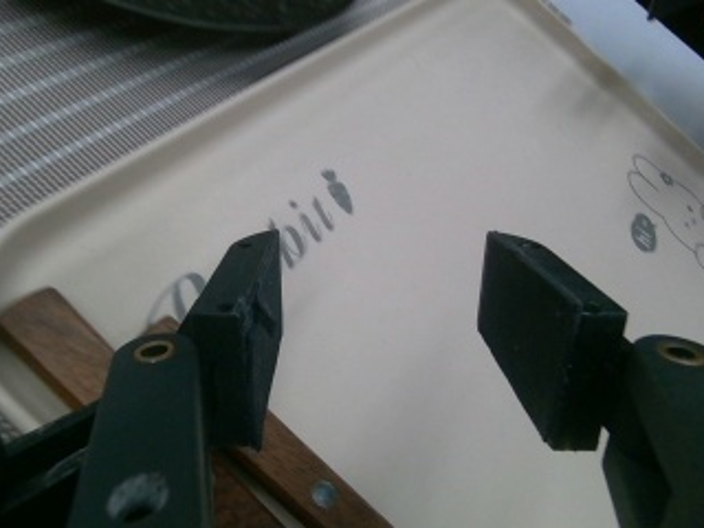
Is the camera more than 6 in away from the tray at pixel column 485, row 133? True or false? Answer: True
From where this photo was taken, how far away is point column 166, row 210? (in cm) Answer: The camera is 15.0 cm from point column 166, row 210.
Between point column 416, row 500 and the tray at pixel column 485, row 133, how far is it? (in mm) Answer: My estimate is 183 mm.
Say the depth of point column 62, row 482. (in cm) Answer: About 6.0 cm.
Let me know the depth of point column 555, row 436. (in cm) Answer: It's roughly 8.1 cm from the lens.
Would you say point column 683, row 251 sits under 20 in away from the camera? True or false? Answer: True
